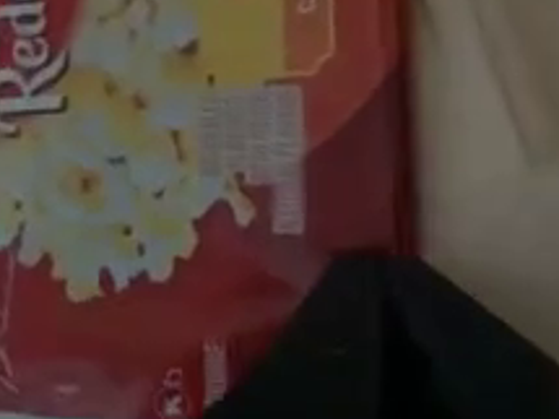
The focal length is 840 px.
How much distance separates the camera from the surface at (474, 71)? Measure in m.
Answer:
0.111 m
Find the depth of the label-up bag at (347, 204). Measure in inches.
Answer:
4.5 in
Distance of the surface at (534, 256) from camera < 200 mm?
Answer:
yes
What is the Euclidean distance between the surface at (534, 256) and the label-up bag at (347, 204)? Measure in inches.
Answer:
1.0 in
